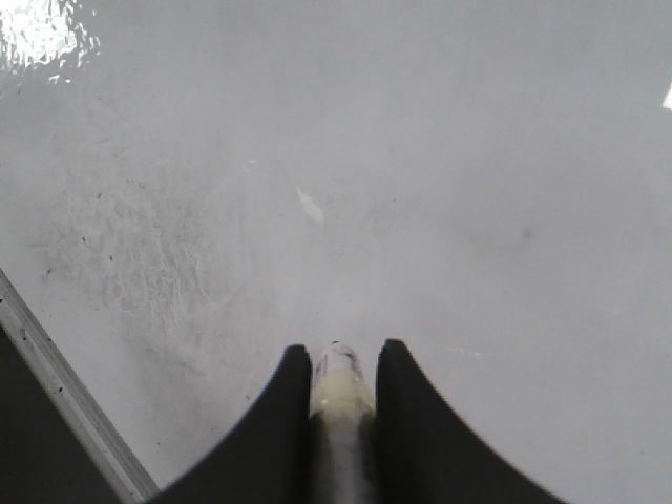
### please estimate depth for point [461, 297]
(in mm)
210

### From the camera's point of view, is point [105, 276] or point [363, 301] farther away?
point [105, 276]

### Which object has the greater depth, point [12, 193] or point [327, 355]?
point [12, 193]

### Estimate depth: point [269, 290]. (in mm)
249

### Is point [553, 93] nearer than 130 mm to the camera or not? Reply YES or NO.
NO

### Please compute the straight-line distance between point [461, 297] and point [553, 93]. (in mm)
89

